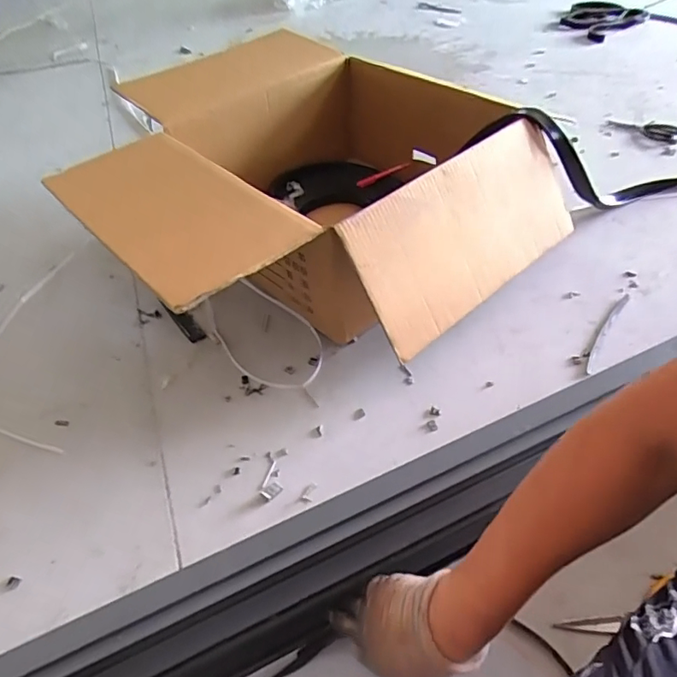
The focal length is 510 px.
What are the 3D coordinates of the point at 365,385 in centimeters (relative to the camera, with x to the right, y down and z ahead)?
(4.6, 8.0, 86.9)

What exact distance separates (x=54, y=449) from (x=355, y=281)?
21.94 inches

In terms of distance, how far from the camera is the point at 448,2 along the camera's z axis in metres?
2.277

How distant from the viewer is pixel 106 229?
731mm

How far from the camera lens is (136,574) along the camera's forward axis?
0.670 m

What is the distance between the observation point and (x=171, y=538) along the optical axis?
70.4cm

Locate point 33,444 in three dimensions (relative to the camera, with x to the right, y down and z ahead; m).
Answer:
(-0.500, 0.175, 0.835)

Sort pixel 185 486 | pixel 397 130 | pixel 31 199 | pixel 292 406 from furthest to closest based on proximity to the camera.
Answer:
pixel 31 199 → pixel 397 130 → pixel 292 406 → pixel 185 486

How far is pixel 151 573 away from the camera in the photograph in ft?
2.196

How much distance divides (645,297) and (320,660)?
84.6 centimetres

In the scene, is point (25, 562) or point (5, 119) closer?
point (25, 562)

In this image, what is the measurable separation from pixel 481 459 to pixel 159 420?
56.2cm

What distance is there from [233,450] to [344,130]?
2.640ft

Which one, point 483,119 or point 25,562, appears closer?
point 25,562

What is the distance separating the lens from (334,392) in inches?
33.96

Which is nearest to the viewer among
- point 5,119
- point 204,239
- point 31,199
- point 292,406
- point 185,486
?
point 204,239

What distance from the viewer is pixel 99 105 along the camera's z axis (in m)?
1.799

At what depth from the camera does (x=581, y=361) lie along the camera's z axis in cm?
86.3

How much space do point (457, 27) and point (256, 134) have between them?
134.7cm

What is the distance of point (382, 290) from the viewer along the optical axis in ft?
2.509

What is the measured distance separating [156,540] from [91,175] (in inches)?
21.62

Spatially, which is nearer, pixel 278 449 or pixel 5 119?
pixel 278 449

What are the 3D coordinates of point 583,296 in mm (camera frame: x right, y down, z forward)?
(466, -80, 967)
